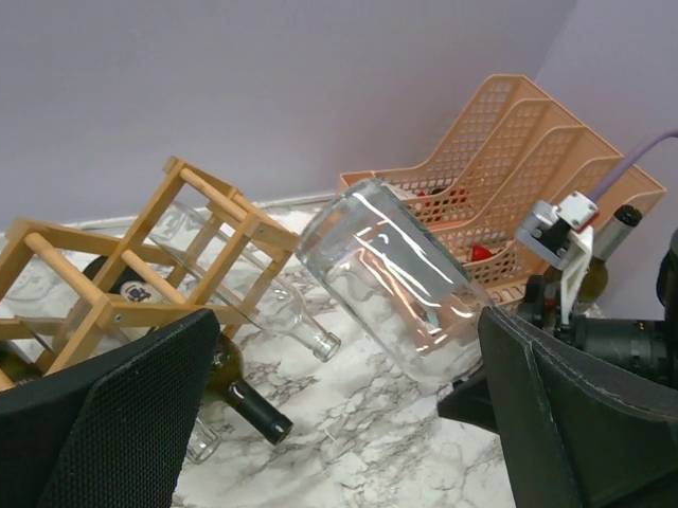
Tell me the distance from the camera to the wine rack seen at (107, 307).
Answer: The wine rack seen at (107, 307) sits about 13.9 in away.
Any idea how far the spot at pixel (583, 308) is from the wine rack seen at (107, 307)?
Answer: Around 21.2 in, point to point.
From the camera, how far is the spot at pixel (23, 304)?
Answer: Estimated at 18.2 in.
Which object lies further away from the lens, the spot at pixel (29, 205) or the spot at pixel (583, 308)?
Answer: The spot at pixel (29, 205) is the farther one.
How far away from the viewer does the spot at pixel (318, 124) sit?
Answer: 30.2 in from the camera.
